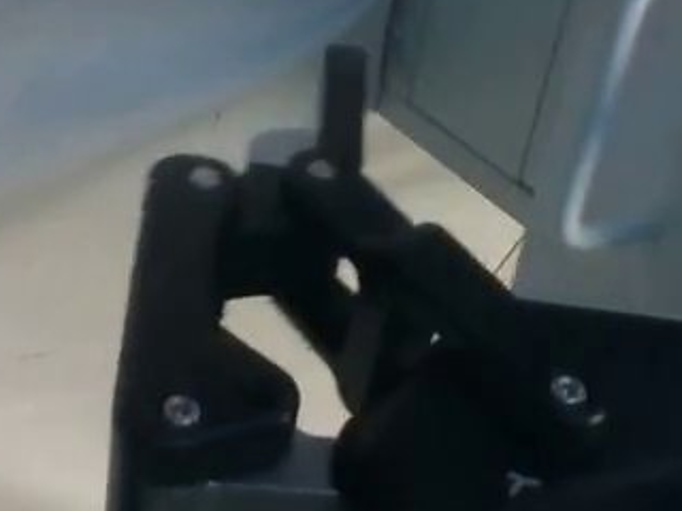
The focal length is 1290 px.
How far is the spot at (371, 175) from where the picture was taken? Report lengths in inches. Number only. 25.2
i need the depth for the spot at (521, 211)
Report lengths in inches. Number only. 22.4
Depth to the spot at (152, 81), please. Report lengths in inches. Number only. 20.9
